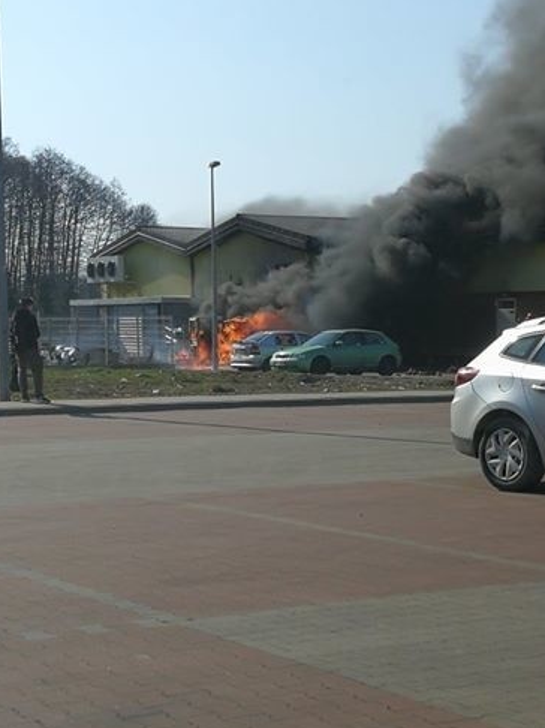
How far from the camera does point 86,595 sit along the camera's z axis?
8209mm

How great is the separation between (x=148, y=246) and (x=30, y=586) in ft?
201

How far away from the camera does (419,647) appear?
6.96 metres

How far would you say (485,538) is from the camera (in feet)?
33.9

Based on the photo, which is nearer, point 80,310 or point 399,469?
point 399,469

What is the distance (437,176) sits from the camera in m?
54.7

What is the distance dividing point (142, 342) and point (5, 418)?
3036 centimetres

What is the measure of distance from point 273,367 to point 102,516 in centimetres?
3343

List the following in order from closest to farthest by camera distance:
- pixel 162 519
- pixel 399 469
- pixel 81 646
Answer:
pixel 81 646 < pixel 162 519 < pixel 399 469

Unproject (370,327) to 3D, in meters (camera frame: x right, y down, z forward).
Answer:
(3.63, -1.36, 52.87)

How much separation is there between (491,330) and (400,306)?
137 inches

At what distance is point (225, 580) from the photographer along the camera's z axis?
28.5ft

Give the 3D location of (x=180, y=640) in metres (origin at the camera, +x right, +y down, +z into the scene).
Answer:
(-0.46, 1.37, 7.06)

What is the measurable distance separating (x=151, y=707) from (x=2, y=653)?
4.11 feet

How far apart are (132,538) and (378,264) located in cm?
4220

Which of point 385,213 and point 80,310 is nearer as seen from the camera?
point 385,213

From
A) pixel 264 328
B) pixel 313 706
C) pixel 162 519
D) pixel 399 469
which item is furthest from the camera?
pixel 264 328

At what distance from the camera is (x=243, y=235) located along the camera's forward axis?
205 ft

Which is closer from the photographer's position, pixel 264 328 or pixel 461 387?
pixel 461 387

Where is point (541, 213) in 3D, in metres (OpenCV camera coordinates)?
(9.56, -5.35, 50.98)

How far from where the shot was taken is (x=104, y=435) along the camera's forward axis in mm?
20322

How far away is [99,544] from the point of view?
10117mm

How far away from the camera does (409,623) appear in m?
7.49
